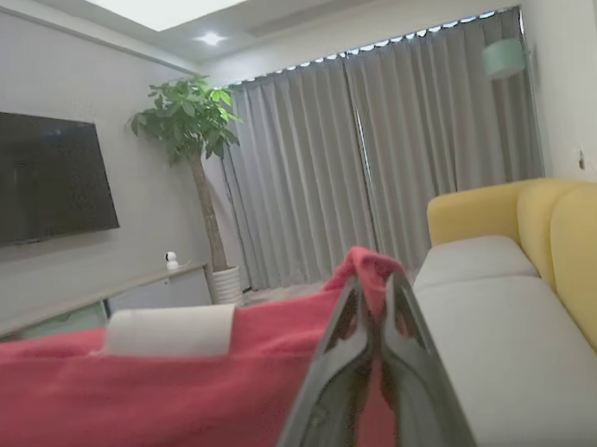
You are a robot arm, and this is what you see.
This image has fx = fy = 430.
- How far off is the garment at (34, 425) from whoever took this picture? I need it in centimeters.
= 11
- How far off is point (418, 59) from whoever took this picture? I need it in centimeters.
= 373
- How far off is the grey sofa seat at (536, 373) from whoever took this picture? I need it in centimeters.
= 81
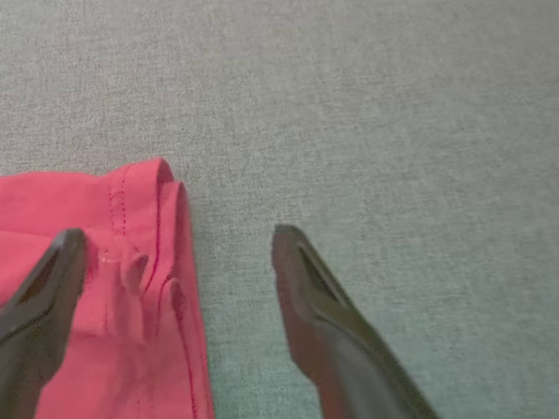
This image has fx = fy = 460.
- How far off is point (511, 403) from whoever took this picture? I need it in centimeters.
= 16
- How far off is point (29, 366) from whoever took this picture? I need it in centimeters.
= 7
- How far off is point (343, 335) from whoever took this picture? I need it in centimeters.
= 8
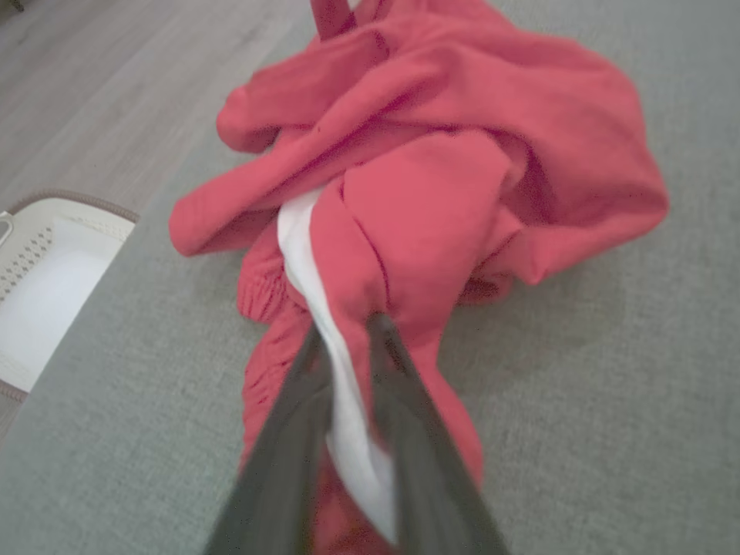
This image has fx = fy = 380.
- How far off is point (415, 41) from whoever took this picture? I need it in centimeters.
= 13
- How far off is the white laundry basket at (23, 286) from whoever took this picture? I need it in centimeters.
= 52
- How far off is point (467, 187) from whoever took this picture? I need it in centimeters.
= 11
